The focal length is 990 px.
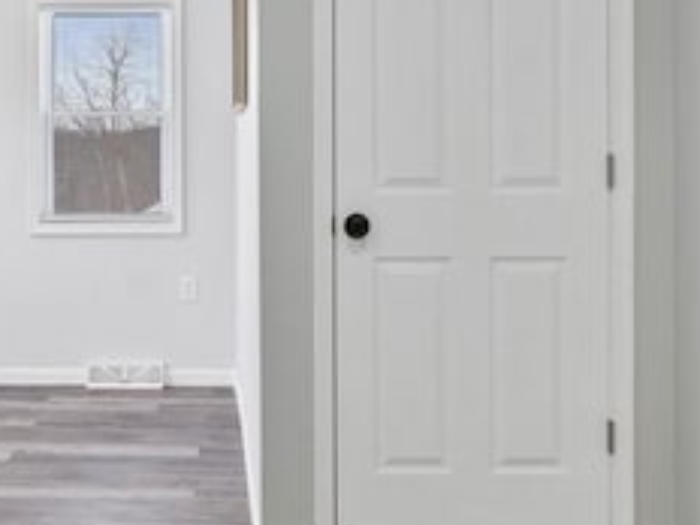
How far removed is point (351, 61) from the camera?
2786 millimetres

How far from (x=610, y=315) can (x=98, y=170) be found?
2750 millimetres

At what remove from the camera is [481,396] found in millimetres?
2939

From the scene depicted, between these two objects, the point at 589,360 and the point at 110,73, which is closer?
the point at 589,360

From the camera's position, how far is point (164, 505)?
10.6 feet

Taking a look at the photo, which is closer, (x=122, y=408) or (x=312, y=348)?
(x=312, y=348)

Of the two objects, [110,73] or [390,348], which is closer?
[390,348]

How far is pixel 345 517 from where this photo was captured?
9.53 ft

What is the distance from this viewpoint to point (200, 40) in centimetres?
477

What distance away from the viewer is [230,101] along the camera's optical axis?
475 centimetres

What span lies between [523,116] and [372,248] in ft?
1.84

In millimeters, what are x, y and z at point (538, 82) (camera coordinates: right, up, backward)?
(510, 508, -2872)

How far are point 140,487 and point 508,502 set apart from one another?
1.22 m

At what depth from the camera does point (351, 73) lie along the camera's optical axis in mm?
2791

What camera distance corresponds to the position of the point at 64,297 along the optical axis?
15.7 feet

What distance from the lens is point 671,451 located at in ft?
9.80

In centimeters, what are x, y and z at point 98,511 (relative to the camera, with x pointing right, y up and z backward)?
(-81, -79, -314)

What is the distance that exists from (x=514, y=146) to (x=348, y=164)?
466 mm

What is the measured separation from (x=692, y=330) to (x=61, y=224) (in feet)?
9.86

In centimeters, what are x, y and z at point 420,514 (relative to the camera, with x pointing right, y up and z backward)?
(18, -70, -294)

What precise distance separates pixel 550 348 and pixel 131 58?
8.94 feet
